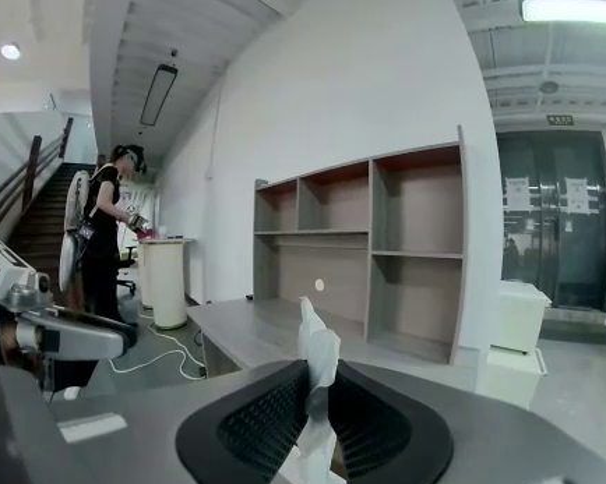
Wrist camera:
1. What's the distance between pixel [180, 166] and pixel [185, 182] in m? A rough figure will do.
I get 0.5 m.
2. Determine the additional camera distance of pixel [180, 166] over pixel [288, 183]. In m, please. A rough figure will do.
Around 1.9 m deeper.
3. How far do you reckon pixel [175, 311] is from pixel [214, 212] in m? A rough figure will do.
0.9 m or so.
